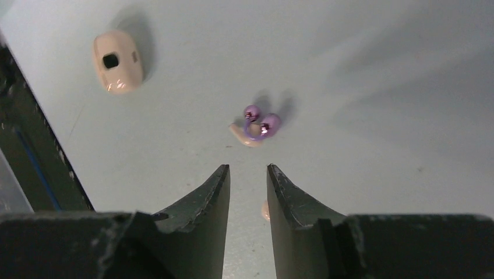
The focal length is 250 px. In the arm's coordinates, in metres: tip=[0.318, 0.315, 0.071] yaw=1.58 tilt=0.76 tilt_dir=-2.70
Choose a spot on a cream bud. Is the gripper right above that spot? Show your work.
Cream bud: pixel (243, 138)
Spot straight below the gripper: (274, 148)
Offset right in the picture ≈ -0.025 m
Offset up in the picture ≈ 0.007 m
Picture right, in the arm's axes = (cos(yaw), sin(yaw)) = (cos(1.58), sin(1.58)) = (-0.009, 1.000)
Picture up, in the arm's axes = (-sin(yaw), cos(yaw)) = (-1.000, -0.009)
Move = offset right × picture right + offset up × picture up = -0.025 × (-0.009, 1.000) + 0.007 × (-1.000, -0.009) = (-0.007, -0.025) m
Goal = tip + move = (0.318, 0.315) + (-0.007, -0.025) = (0.311, 0.290) m
Length of the move = √((-0.007)² + (-0.025)²) = 0.026 m
Lined up (within 0.02 m)? 0.026 ≥ 0.02, so no
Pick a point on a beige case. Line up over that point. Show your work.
Beige case: pixel (118, 61)
Spot straight below the gripper: (274, 148)
Offset right in the picture ≈ -0.133 m
Offset up in the picture ≈ 0.069 m
Picture right, in the arm's axes = (cos(yaw), sin(yaw)) = (cos(1.58), sin(1.58)) = (-0.009, 1.000)
Picture up, in the arm's axes = (-sin(yaw), cos(yaw)) = (-1.000, -0.009)
Move = offset right × picture right + offset up × picture up = -0.133 × (-0.009, 1.000) + 0.069 × (-1.000, -0.009) = (-0.068, -0.134) m
Goal = tip + move = (0.318, 0.315) + (-0.068, -0.134) = (0.250, 0.181) m
Length of the move = √((-0.068)² + (-0.134)²) = 0.150 m
Lined up already (within 0.02 m)? 0.150 ≥ 0.02, so no
